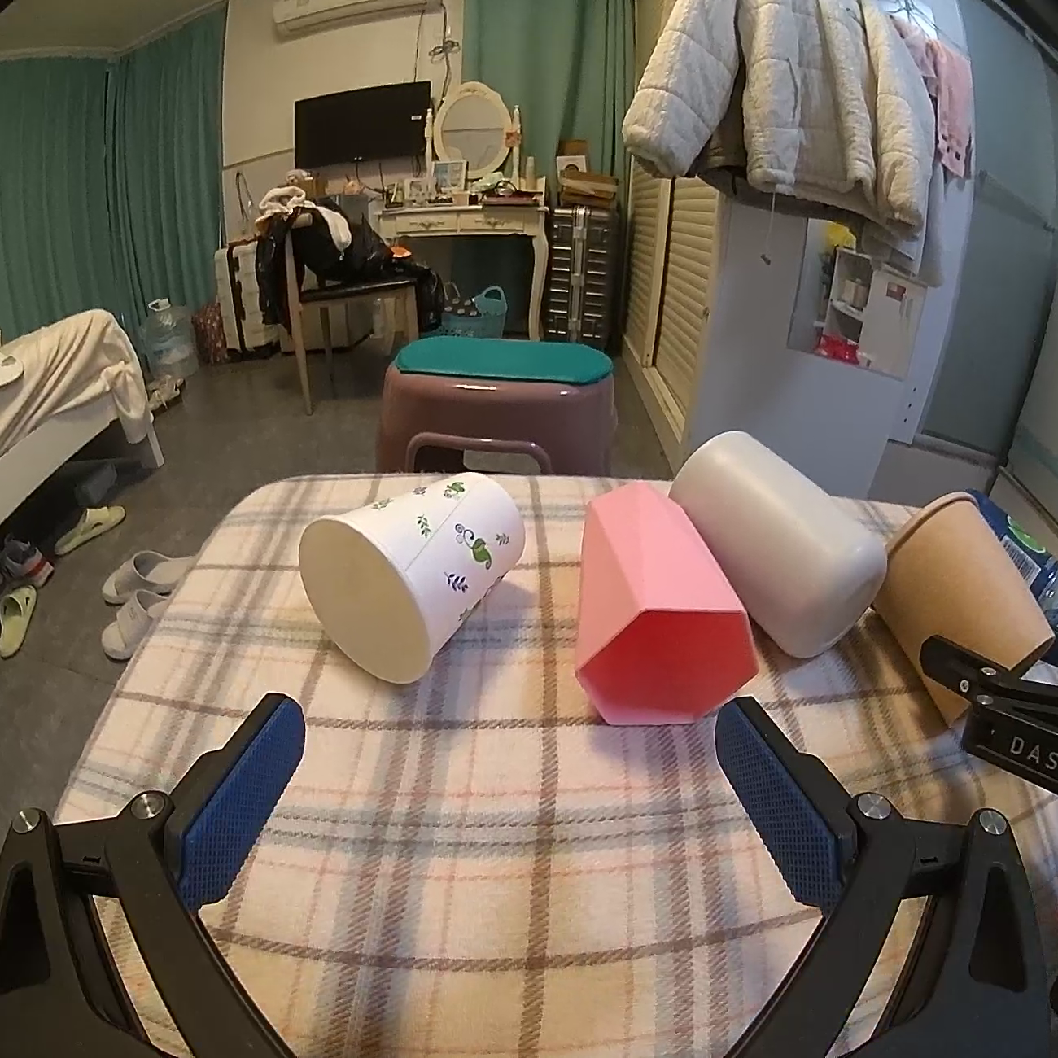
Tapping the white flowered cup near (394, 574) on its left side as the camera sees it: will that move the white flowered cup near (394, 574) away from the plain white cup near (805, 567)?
no
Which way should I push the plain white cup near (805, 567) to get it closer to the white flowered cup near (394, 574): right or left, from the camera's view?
left
